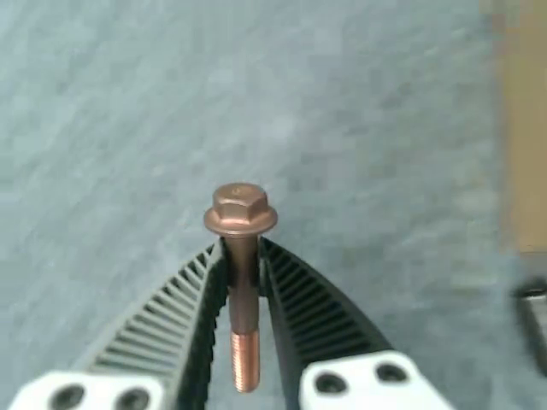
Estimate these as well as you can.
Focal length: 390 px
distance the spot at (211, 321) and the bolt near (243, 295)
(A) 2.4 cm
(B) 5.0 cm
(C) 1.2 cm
(A)
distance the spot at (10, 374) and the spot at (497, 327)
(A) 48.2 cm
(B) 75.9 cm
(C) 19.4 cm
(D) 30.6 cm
(C)
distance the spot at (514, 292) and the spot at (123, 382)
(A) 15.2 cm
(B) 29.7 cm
(A)
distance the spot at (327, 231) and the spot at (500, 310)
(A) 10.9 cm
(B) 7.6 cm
(B)
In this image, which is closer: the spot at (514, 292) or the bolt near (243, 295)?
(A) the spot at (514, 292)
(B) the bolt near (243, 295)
(B)
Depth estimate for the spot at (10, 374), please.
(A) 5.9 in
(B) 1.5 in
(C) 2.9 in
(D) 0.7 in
(A)
